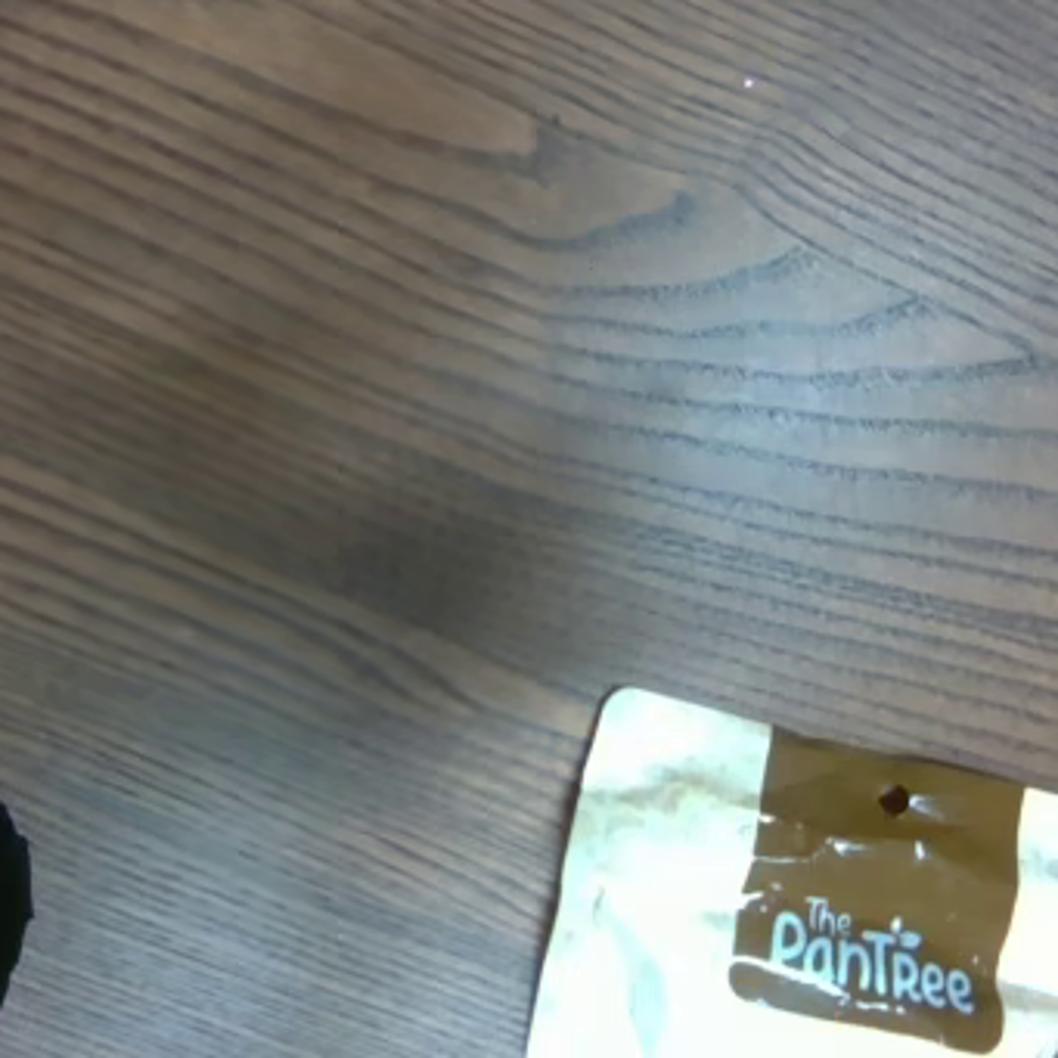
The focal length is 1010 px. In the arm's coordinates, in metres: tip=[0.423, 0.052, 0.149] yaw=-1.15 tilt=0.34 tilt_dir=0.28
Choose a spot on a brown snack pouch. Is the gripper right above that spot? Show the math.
Brown snack pouch: pixel (823, 888)
Spot straight below the gripper: (505, 561)
Error right in the image ≈ 0.084 m
Error up in the image ≈ -0.087 m
Image right, in the arm's axes = (cos(yaw), sin(yaw)) = (cos(-1.15), sin(-1.15)) = (0.408, -0.913)
Image up, in the arm's axes = (-sin(yaw), cos(yaw)) = (0.913, 0.408)
Move = error right * image right + error up * image up = 0.084 * (0.408, -0.913) + (-0.087) * (0.913, 0.408) = (-0.045, -0.112) m
Goal = tip + move = (0.423, 0.052) + (-0.045, -0.112) = (0.378, -0.060) m
Distance to move = sqrt((-0.045)^2 + (-0.112)^2) = 0.121 m
Lined up (within 0.02 m)? 0.121 >= 0.02, so no
